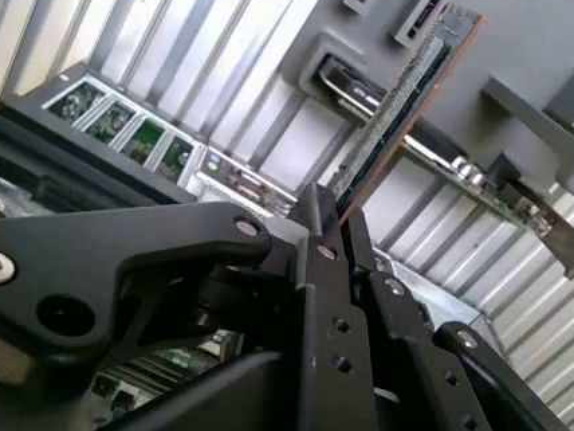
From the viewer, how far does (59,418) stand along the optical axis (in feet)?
0.22

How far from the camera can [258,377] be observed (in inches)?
3.16

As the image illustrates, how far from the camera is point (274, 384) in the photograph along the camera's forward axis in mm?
80

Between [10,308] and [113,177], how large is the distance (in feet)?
0.57

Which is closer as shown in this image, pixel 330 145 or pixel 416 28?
pixel 416 28

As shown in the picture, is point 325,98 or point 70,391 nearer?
point 70,391

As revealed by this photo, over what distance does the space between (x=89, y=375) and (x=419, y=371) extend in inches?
2.09

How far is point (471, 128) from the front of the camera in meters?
0.35

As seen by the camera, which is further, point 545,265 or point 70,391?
point 545,265

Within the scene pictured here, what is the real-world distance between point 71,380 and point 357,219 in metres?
0.10

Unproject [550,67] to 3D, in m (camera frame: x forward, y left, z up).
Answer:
(0.331, -0.166, 0.093)

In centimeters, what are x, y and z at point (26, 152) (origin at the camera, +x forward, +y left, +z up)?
(21.7, 10.5, 2.5)

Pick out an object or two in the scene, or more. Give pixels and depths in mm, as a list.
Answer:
- ram (407, 105): 135 mm

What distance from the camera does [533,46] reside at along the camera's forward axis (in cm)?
32.6

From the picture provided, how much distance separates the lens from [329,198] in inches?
5.76

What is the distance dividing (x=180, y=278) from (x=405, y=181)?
0.30m

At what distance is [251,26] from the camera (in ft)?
1.08

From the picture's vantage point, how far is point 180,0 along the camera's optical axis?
322 mm
